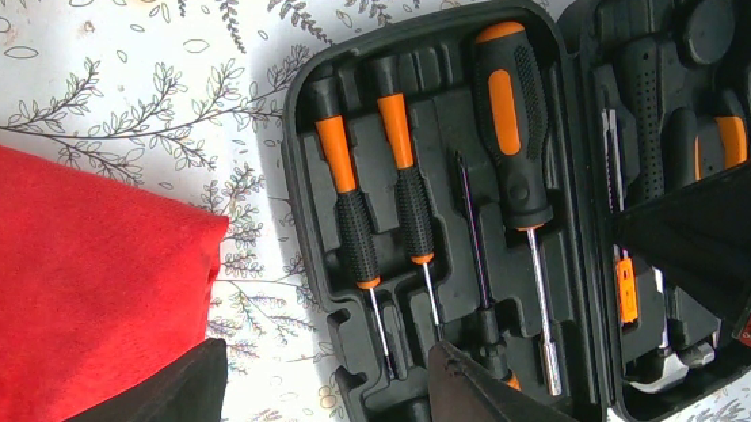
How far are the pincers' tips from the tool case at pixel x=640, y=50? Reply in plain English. The straight-line distance between the gripper tips and the tool case at pixel x=640, y=50 is 25.2 cm.
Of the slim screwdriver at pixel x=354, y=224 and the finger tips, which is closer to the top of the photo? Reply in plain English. The slim screwdriver at pixel x=354, y=224 is nearer the top of the photo than the finger tips.
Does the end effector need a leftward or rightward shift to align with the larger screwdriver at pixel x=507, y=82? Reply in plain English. The side of the gripper that the larger screwdriver at pixel x=507, y=82 is on is the right.
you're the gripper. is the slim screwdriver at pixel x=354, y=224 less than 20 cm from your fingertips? yes
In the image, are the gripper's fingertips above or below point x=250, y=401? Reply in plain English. The gripper's fingertips appear above point x=250, y=401 in the image.
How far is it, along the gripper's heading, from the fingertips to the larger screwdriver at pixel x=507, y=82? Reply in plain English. Only counting the approach direction, the larger screwdriver at pixel x=507, y=82 is forward of the fingertip plane by 14.2 cm.
